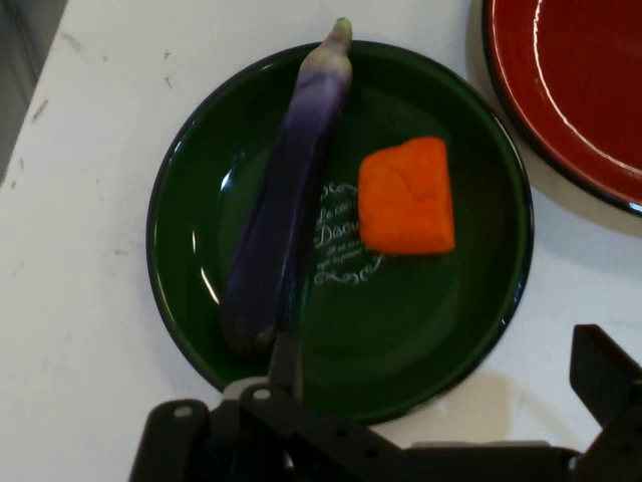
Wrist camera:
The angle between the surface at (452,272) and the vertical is 85°.
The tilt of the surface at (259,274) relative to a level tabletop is 2°.
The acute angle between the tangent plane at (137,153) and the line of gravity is 90°.
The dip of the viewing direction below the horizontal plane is 75°.
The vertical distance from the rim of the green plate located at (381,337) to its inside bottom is 1.2in.
